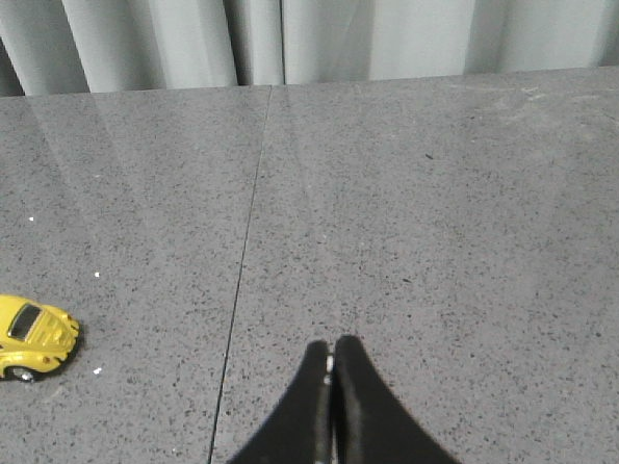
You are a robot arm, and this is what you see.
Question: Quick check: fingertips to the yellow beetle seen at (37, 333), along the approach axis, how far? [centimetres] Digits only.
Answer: 17.5

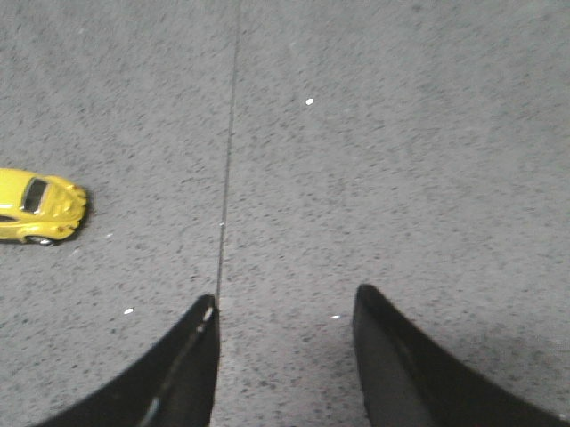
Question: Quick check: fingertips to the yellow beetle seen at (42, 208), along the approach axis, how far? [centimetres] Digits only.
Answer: 17.1

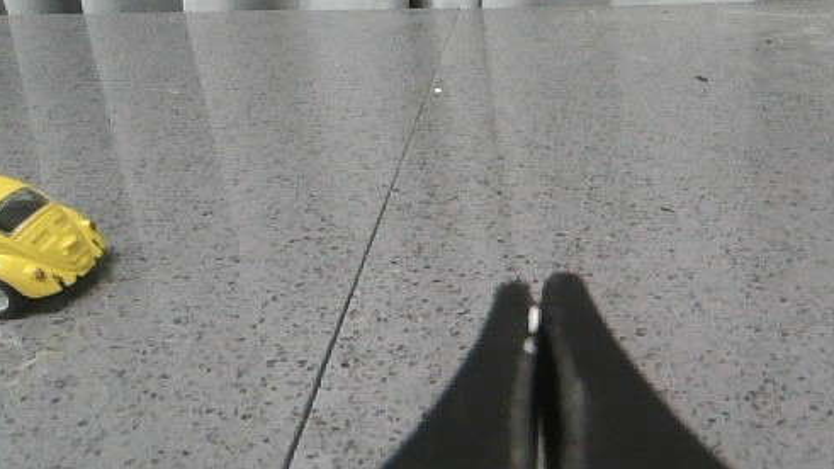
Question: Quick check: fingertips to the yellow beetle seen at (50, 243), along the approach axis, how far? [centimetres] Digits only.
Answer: 16.8

